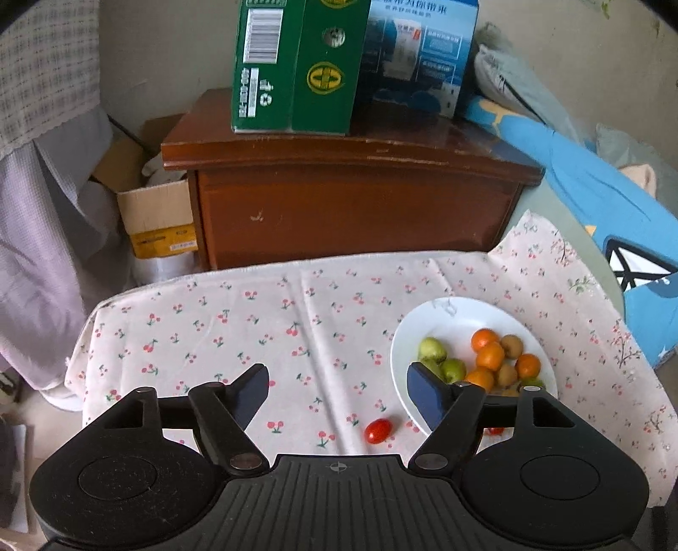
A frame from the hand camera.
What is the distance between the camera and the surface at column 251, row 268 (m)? 0.370 m
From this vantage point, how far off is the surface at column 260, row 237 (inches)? 14.1 in
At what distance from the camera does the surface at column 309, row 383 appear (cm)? 28.4 cm
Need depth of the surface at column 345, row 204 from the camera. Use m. 0.357 m
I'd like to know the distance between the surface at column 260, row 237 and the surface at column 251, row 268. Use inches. 1.5 in
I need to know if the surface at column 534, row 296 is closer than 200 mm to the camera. No
